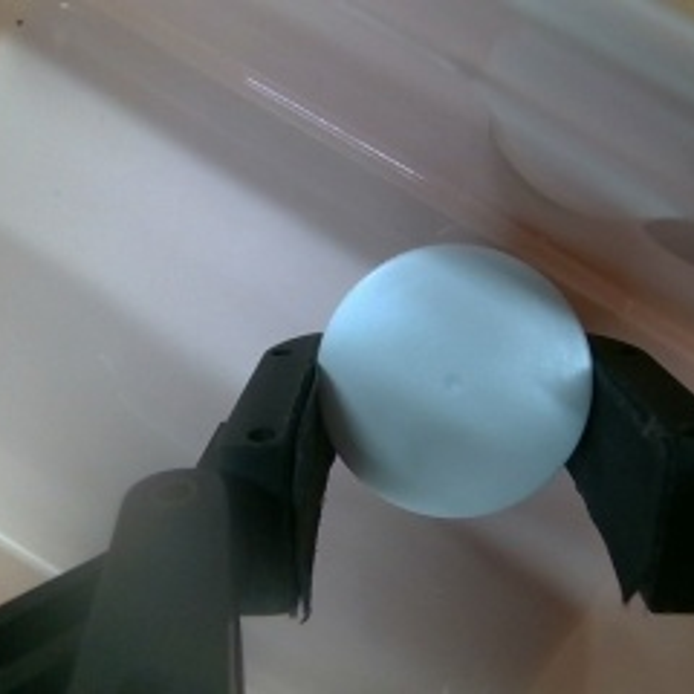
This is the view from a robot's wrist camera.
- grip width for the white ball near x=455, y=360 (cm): 3.8
